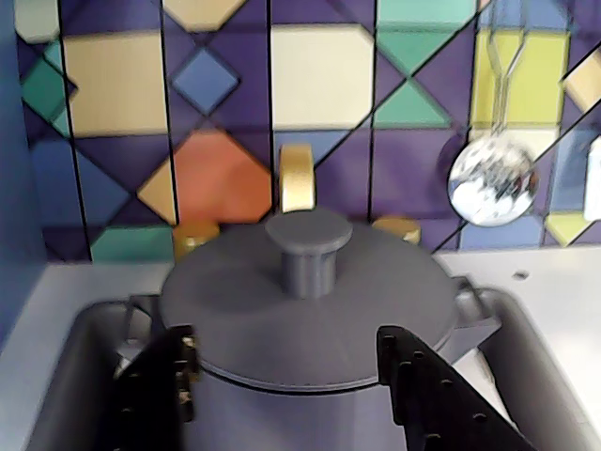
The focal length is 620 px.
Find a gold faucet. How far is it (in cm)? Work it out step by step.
Position in the image: (297, 178)
Edges: (278, 178), (315, 177)
Span in pixels = √((315 − 278)² + (178 − 177)²) = 37 px
Actual span ≈ 1.6 cm
Distance = focal length × actual span / span in pixels = 620 × 1.6 / 37 = 26.8 cm
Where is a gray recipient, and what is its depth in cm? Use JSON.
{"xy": [311, 413], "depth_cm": 16.4}
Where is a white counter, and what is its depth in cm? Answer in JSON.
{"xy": [553, 302], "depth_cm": 33.3}
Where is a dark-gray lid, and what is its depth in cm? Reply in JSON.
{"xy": [236, 311], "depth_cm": 18.5}
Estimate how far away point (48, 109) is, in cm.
32.4
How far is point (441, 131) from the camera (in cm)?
34.4
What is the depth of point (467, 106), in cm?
33.9
